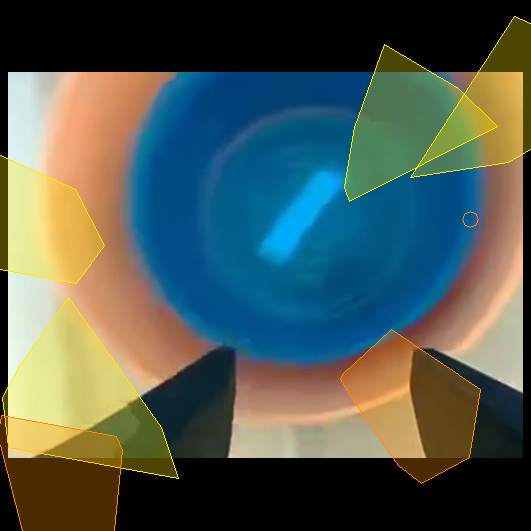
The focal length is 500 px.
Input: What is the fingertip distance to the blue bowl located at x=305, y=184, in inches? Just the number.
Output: 5
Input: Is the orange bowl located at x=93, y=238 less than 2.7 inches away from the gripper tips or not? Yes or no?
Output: no
